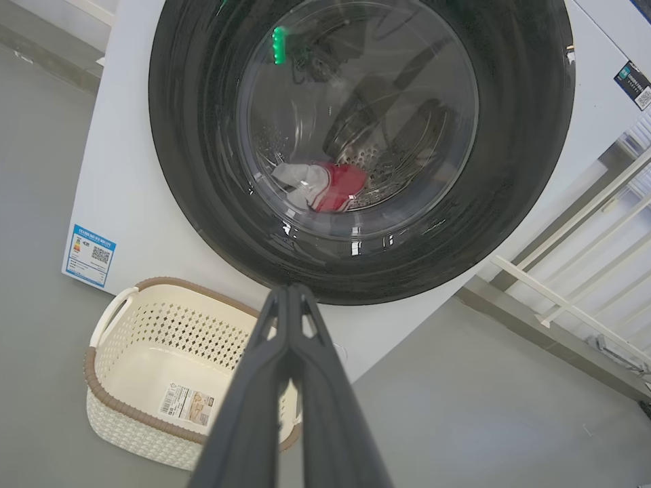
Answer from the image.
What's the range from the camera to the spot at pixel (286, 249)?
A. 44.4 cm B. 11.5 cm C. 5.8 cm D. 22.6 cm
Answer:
A
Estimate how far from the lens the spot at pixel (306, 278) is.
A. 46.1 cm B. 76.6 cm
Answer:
A
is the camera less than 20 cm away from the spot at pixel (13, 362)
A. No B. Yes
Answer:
A
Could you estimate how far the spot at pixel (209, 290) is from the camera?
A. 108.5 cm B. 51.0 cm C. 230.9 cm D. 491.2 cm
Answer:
B
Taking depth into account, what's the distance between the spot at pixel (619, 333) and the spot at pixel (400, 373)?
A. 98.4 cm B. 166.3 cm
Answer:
A
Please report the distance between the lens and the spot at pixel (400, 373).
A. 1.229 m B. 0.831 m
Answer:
B
